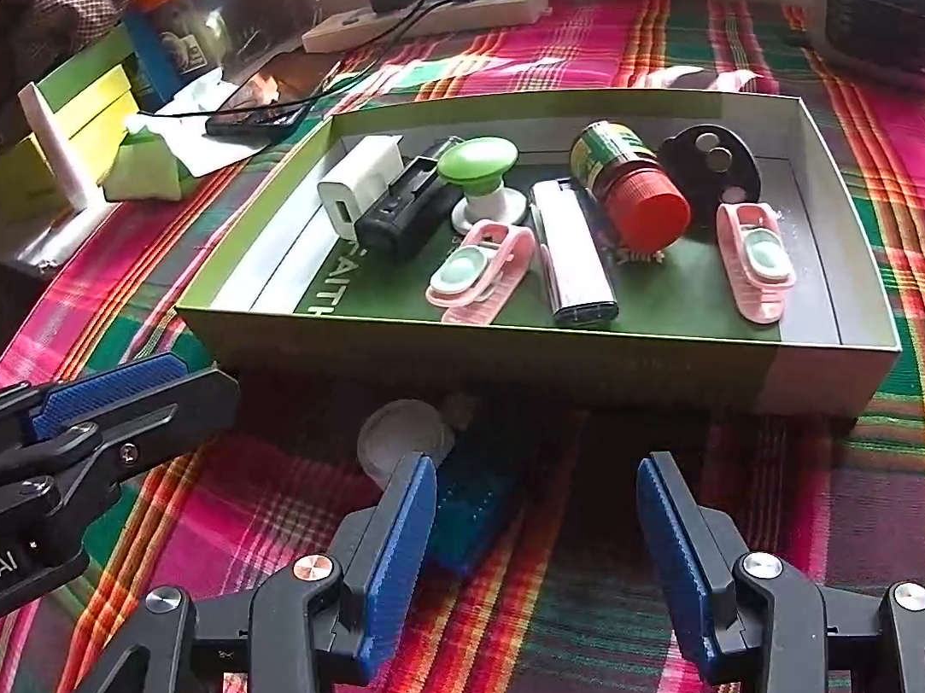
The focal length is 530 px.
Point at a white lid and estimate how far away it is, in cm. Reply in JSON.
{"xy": [405, 436], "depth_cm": 14.5}
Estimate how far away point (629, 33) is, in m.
0.373
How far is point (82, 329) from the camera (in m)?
0.239
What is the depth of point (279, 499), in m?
0.154
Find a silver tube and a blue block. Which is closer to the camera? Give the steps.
Silver tube: pixel (574, 265), depth ≈ 18.5 cm
Blue block: pixel (476, 504), depth ≈ 13.3 cm
Depths: 13.3 < 18.5
Closer to the camera: blue block
